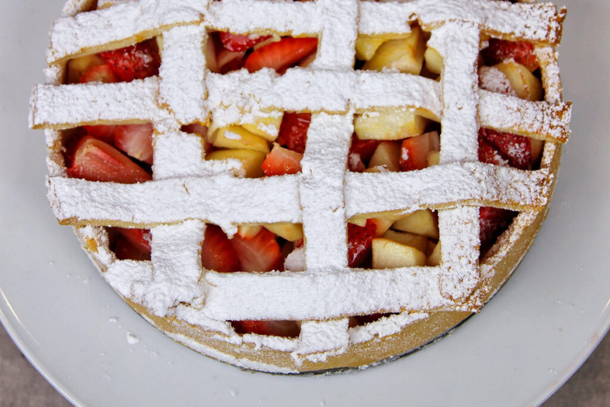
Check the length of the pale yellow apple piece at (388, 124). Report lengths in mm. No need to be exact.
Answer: Physically, the pale yellow apple piece at (388, 124) is about 31 mm in length.
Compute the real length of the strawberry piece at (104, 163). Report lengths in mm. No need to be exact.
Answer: The overall length of the strawberry piece at (104, 163) works out to 34 mm.
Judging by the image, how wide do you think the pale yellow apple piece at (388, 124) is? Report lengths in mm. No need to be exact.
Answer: The pale yellow apple piece at (388, 124) is roughly 13 mm across.
